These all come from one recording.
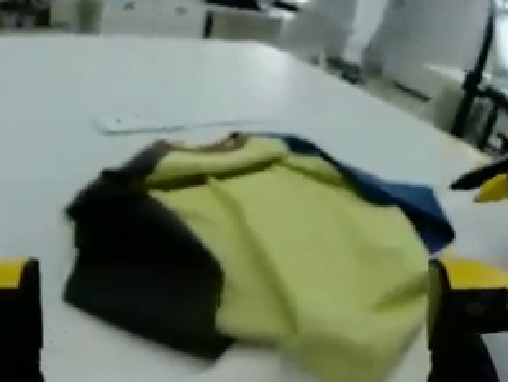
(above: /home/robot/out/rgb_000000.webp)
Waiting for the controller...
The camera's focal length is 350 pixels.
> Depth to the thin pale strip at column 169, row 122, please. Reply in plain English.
The thin pale strip at column 169, row 122 sits 498 millimeters from the camera.
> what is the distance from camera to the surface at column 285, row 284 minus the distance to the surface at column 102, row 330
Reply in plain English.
The depth offset of the surface at column 285, row 284 relative to the surface at column 102, row 330 is 36 millimeters.
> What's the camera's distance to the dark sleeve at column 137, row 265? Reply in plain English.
From the viewpoint of this photo, the dark sleeve at column 137, row 265 is 248 millimeters away.
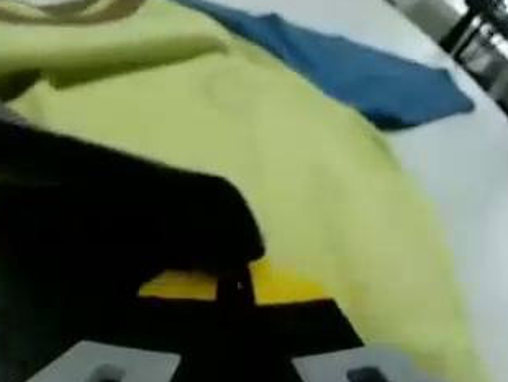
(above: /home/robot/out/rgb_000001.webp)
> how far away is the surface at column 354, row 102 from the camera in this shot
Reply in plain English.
The depth of the surface at column 354, row 102 is 252 millimeters.
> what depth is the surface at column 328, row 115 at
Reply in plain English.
The range from the camera to the surface at column 328, row 115 is 225 millimeters.
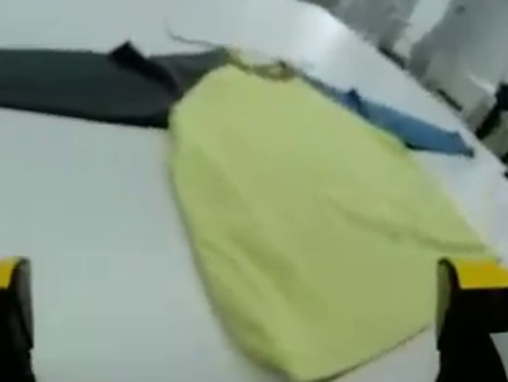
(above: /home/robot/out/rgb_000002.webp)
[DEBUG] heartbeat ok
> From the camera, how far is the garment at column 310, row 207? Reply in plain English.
In this image, the depth of the garment at column 310, row 207 is roughly 310 millimeters.
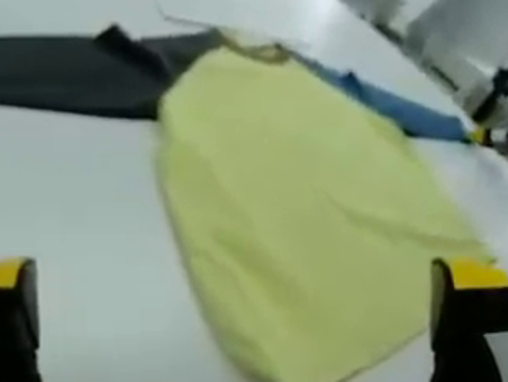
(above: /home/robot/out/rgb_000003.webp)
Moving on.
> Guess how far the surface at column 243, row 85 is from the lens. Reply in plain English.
The estimated depth of the surface at column 243, row 85 from the camera is 381 millimeters.
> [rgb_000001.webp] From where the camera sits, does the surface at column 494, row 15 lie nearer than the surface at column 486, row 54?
yes
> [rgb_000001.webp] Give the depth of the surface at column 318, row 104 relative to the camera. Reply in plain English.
The surface at column 318, row 104 is at a depth of 229 millimeters.
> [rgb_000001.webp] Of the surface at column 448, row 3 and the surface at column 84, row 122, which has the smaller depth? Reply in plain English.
From the camera's viewpoint, the closer of the surface at column 448, row 3 and the surface at column 84, row 122 is the surface at column 84, row 122.
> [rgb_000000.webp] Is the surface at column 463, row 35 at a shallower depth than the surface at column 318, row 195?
no
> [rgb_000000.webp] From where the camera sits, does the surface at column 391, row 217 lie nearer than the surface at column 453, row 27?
yes
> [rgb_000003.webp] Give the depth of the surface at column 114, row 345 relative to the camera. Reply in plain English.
From where the picture was taken, the surface at column 114, row 345 is about 164 millimeters away.
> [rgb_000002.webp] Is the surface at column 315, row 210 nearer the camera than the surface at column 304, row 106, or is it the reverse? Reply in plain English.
Out of the surface at column 315, row 210 and the surface at column 304, row 106, closest to the camera is the surface at column 315, row 210.
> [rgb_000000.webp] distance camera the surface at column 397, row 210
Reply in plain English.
The camera sees the surface at column 397, row 210 at a depth of 396 millimeters.
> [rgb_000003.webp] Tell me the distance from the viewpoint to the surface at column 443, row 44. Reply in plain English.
The surface at column 443, row 44 has a depth from the camera of 3968 millimeters.
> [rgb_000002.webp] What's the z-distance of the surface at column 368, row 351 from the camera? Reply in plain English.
Looking through the camera, the surface at column 368, row 351 is about 221 millimeters away.
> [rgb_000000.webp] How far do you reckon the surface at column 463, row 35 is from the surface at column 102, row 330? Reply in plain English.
The Euclidean distance from the surface at column 463, row 35 to the surface at column 102, row 330 measures 4616 millimeters.
